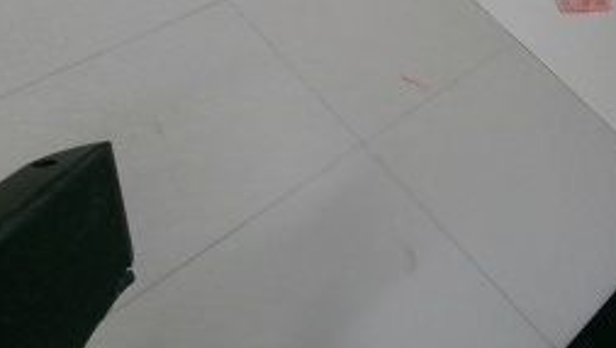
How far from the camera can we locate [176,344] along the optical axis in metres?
0.166

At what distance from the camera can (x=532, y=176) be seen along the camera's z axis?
216 mm

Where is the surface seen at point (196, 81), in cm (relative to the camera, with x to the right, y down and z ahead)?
(-4.4, -3.6, 21.8)

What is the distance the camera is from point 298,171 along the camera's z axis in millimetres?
203

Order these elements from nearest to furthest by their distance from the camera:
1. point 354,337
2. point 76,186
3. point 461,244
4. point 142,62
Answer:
point 76,186 < point 354,337 < point 461,244 < point 142,62

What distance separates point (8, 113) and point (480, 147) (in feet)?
0.595

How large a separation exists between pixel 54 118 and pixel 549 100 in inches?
8.12

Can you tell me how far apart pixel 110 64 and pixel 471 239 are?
156 millimetres

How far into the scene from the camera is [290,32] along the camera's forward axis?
0.237m

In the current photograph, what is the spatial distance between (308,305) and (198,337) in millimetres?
37

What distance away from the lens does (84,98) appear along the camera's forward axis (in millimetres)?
207

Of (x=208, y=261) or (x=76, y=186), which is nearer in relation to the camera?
(x=76, y=186)

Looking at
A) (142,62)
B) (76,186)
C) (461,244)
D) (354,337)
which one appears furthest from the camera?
(142,62)

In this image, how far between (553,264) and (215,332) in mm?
129

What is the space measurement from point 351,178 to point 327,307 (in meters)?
0.052

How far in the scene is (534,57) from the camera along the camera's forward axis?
0.251 metres

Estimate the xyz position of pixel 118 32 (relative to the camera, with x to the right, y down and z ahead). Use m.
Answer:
(-0.076, -0.057, 0.225)

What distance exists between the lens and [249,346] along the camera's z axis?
0.169 m

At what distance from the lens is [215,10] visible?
0.779 feet

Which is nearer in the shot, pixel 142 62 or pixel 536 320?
pixel 536 320

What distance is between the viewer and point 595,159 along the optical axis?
0.224 m

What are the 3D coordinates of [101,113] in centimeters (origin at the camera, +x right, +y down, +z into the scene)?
(-7.6, -2.2, 20.5)
